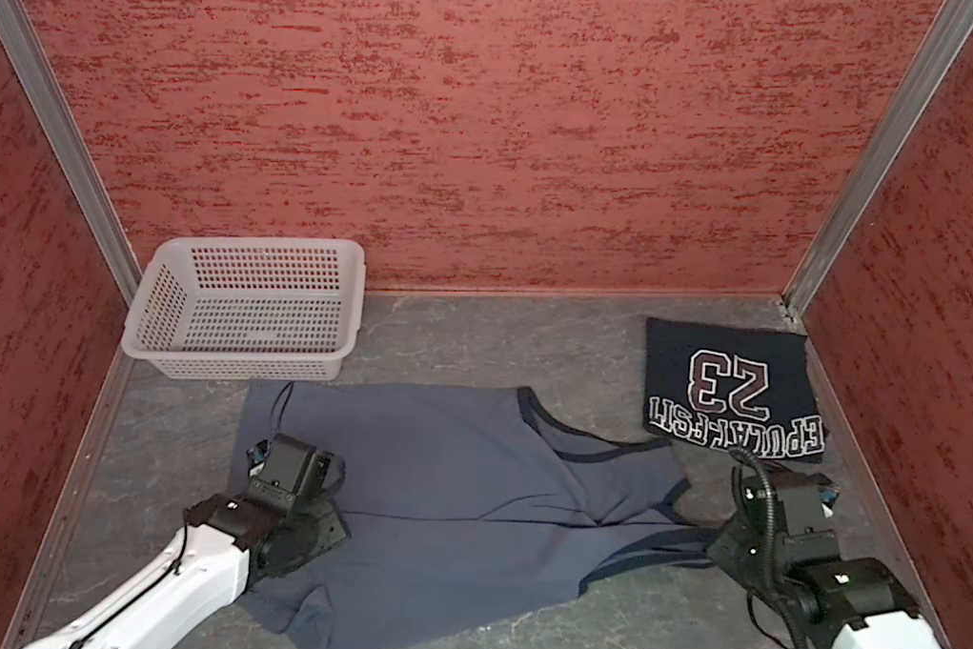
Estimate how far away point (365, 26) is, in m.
0.897
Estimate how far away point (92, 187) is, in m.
1.076
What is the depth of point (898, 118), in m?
0.988
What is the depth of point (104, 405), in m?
1.146
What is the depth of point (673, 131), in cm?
102.3
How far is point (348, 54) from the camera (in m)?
0.925
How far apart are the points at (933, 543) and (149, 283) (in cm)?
121.0
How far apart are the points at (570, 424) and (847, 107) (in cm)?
60.9
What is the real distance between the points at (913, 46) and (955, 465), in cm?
56.4
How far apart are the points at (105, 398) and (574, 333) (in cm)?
79.8
